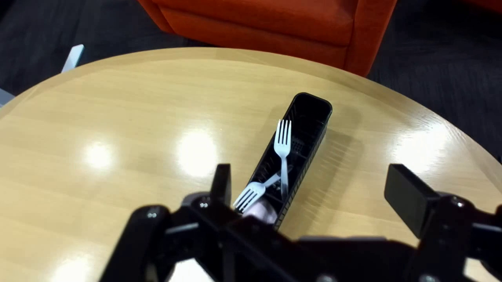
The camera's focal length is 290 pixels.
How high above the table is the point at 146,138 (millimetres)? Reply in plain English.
Its height is 0 mm.
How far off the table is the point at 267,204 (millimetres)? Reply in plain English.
It's 96 mm up.
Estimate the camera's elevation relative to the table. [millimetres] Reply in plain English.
The camera is at 526 mm.
